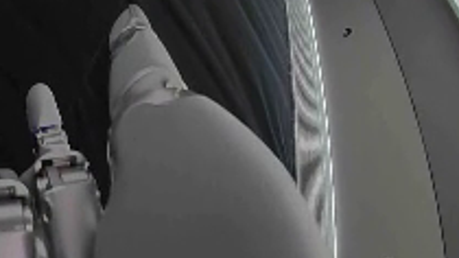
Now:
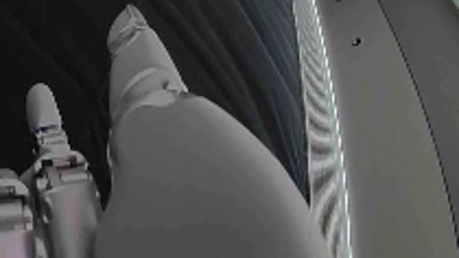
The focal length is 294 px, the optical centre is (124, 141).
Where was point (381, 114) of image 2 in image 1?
[369, 105]
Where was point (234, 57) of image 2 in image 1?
[223, 40]
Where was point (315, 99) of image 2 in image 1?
[304, 87]
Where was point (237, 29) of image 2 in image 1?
[226, 12]
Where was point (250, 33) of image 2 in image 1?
[240, 17]
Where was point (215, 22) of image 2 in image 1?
[204, 4]
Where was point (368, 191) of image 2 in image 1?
[354, 180]
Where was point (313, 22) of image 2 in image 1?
[304, 11]
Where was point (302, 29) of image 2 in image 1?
[293, 17]
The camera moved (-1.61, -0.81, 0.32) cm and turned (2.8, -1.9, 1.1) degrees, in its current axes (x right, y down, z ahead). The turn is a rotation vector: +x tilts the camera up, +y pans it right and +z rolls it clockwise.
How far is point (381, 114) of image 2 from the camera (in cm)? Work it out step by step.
In image 1: (369, 105)
Lens distortion: too large to triangulate
Estimated depth: about 137.1 cm
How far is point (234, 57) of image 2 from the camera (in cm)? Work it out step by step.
In image 1: (223, 40)
Lens distortion: too large to triangulate
Estimated depth: about 112.5 cm
